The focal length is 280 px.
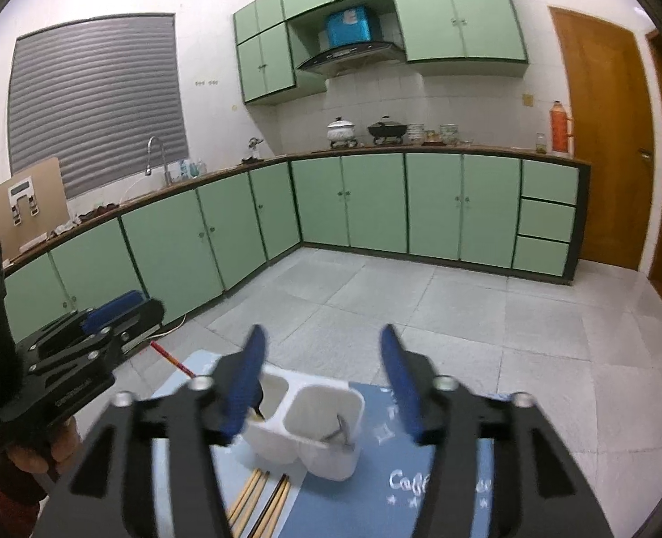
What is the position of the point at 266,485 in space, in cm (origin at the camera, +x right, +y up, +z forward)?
(-7.9, -27.6, 26.0)

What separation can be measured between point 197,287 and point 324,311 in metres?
0.782

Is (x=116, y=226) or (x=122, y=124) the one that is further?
(x=122, y=124)

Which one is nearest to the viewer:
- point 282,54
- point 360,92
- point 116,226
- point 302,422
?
point 302,422

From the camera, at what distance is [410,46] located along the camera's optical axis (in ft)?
4.035

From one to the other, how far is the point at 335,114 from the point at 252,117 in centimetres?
78.9

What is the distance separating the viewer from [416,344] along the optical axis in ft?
3.785

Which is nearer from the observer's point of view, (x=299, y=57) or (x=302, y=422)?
(x=302, y=422)

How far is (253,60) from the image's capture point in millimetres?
1826

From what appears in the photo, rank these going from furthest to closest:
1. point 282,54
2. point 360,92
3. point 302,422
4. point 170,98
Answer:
point 360,92 > point 282,54 > point 170,98 > point 302,422

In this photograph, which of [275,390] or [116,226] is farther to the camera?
[116,226]

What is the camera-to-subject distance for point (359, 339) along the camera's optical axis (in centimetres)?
124.7

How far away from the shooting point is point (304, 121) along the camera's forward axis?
2.367 meters

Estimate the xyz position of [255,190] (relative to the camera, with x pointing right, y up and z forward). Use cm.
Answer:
(-52.5, 54.5, 181.2)

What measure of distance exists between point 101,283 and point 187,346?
58.2cm

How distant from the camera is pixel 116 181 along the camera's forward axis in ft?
4.507

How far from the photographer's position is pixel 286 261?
6.966 feet

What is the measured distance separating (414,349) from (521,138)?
5.491 feet

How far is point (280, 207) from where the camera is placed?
2051 mm

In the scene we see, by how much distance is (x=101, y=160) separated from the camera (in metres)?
1.239

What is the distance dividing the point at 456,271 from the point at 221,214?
5.054 ft

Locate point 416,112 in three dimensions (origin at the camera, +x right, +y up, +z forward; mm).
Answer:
(676, 1216, 1812)

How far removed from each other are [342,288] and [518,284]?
3.672ft
